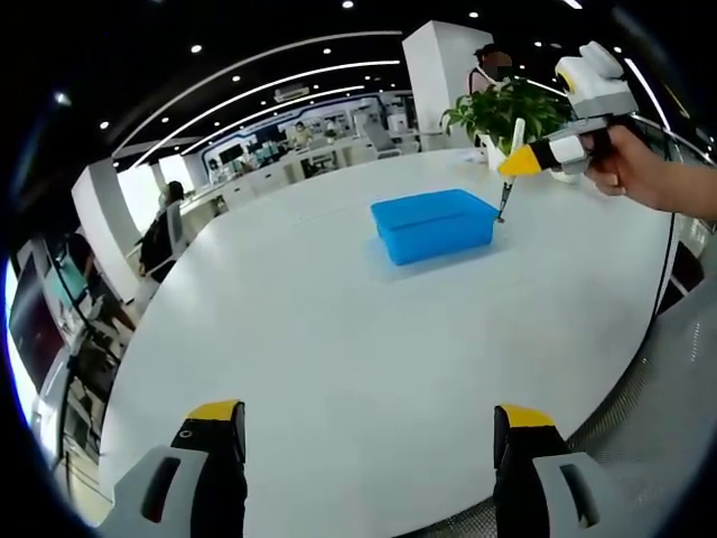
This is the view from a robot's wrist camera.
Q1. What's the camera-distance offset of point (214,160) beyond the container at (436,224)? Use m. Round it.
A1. 3.3 m

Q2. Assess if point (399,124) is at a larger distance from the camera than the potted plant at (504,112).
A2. Yes

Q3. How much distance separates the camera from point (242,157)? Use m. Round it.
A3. 3.7 m

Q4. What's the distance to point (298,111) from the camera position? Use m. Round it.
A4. 3.8 m

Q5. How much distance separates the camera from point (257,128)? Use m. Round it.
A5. 3.8 m

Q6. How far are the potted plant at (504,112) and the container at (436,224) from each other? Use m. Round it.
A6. 0.5 m

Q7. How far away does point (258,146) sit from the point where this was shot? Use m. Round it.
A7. 3.9 m

